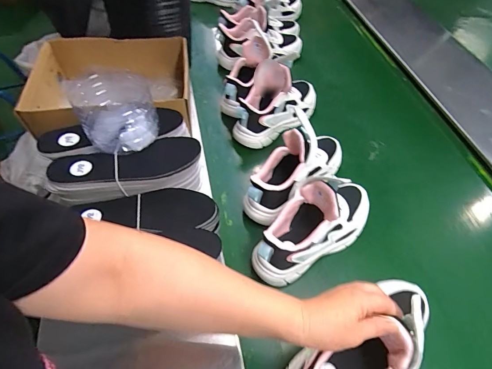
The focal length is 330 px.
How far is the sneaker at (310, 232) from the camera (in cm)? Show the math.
Edges: (353, 182), (268, 284)
Real size across the view ≈ 21.1 cm
Apparent size = √((353 - 268)² + (284 - 182)²) = 133 px
Distance = focal length × real size / apparent size = 330 × 21.1 / 133 = 52.4 cm
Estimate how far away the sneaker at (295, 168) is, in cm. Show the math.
Edges: (312, 127), (251, 220)
Real size across the view ≈ 19.3 cm
Apparent size = √((312 - 251)² + (220 - 127)²) = 111 px
Distance = focal length × real size / apparent size = 330 × 19.3 / 111 = 57.4 cm
